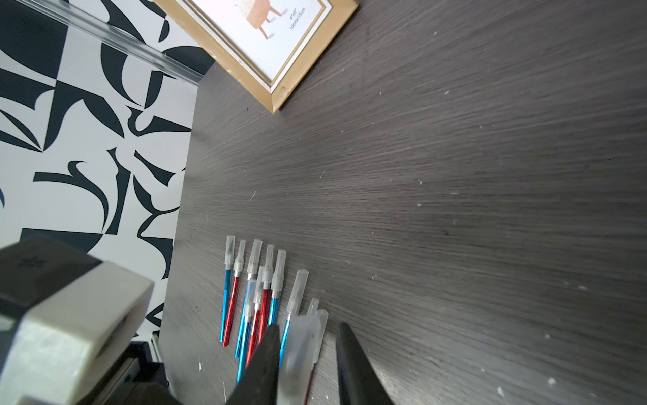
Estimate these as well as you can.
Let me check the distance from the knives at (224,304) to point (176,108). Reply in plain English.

My estimate is 0.605 m.

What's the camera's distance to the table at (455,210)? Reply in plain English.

I'd say 0.138 m.

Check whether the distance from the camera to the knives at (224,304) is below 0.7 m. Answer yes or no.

yes

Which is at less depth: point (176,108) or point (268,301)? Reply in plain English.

Point (268,301) is nearer.

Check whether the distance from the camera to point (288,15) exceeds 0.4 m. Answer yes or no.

no

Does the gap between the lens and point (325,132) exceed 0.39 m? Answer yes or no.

no

